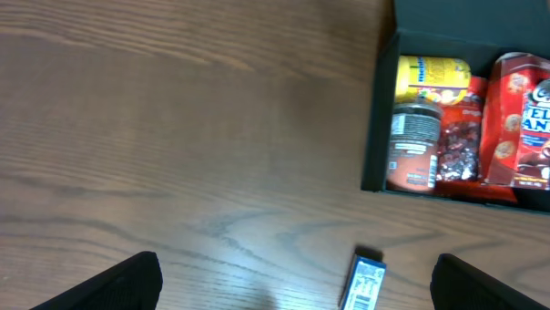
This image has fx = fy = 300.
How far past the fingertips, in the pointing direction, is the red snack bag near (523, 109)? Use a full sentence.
Moving straight along its axis, the tool tip reaches the level of the red snack bag near (523, 109) after 0.236 meters.

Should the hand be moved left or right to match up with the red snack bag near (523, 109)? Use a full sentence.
The side of the gripper that the red snack bag near (523, 109) is on is the right.

